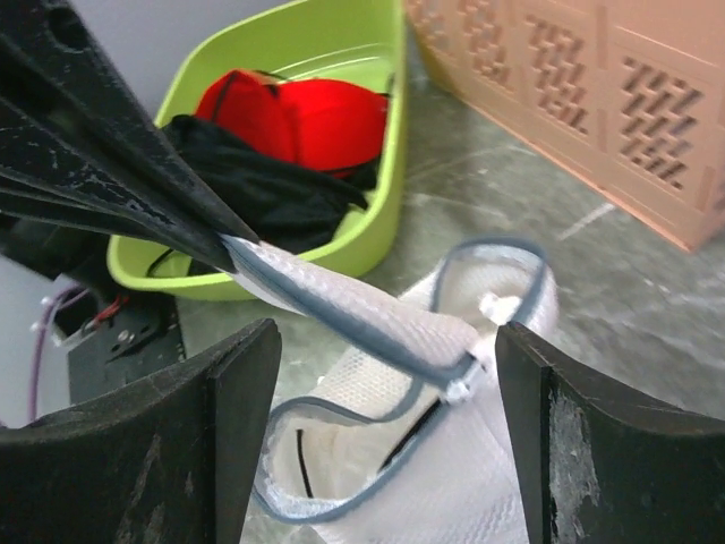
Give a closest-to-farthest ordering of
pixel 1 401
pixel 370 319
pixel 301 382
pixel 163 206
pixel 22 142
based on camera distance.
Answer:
1. pixel 22 142
2. pixel 163 206
3. pixel 370 319
4. pixel 301 382
5. pixel 1 401

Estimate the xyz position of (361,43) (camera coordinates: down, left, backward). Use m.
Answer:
(-0.267, 0.000, -0.574)

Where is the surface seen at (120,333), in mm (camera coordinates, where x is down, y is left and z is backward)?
(60, 235, -502)

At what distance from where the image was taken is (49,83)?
0.387 feet

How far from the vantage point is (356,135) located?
1.547 ft

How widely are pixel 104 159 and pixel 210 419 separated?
0.246 ft

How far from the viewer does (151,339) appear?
0.50 m

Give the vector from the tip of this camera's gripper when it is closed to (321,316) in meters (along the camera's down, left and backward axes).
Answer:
(-0.003, 0.021, -0.013)

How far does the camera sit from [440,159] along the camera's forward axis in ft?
1.53

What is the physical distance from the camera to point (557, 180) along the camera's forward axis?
1.318 ft

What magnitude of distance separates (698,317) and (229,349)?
316 mm

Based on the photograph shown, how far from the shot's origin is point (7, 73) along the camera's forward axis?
4.51 inches

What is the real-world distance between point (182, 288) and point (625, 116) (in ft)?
1.14

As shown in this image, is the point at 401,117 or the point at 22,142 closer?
the point at 22,142

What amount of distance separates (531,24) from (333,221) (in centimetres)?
23.5

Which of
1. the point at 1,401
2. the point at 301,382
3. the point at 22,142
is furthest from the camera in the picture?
the point at 1,401

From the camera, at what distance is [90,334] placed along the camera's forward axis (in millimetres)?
532

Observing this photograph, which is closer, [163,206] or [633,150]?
[163,206]

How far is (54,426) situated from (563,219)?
0.37 metres

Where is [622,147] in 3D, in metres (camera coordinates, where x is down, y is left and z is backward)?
(-0.085, -0.178, -0.319)

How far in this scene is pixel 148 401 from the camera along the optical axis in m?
0.09

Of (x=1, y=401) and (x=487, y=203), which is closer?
(x=487, y=203)

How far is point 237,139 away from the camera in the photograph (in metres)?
0.47

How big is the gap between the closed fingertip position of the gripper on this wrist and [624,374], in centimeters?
23.5

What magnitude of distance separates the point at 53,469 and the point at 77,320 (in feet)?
1.84

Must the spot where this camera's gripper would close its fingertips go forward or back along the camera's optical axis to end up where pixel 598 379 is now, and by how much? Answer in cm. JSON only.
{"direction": "back", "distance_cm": 5.8}

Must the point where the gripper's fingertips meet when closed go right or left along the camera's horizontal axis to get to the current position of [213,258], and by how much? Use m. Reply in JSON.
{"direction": "left", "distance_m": 0.053}
